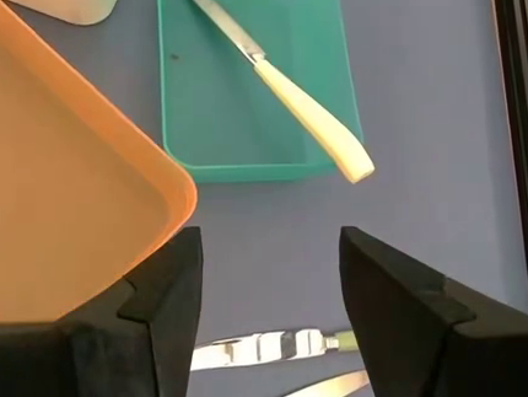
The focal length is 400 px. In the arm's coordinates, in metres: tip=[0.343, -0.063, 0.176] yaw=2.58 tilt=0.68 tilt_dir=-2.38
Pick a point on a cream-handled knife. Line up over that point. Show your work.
Cream-handled knife: at (287, 90)
Where the gripper would land: (193, 286)
Gap right in the image ≈ 0.051 m
Gap up in the image ≈ 0.122 m
Image right, in the arm's axes = (cos(yaw), sin(yaw)) = (cos(2.58), sin(2.58)) = (-0.846, 0.533)
Image up, in the arm's axes = (-sin(yaw), cos(yaw)) = (-0.533, -0.846)
Move = gap right × image right + gap up × image up = 0.051 × (-0.846, 0.533) + 0.122 × (-0.533, -0.846) = (-0.108, -0.076) m
Goal = tip + move = (0.343, -0.063) + (-0.108, -0.076) = (0.235, -0.139) m
Length of the move = √((-0.108)² + (-0.076)²) = 0.132 m
Lined up already (within 0.02 m)? 0.132 ≥ 0.02, so no
